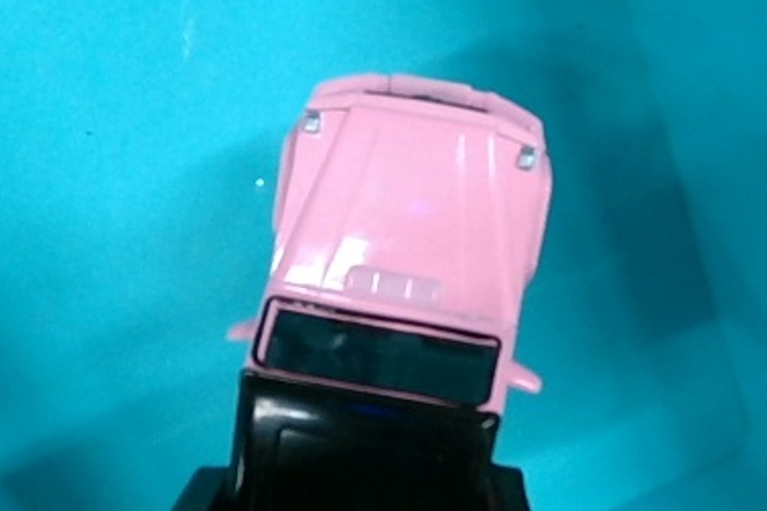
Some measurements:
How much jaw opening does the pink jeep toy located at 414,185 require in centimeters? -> The pink jeep toy located at 414,185: about 4.6 cm.
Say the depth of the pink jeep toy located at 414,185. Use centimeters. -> Its depth is about 13.6 cm.
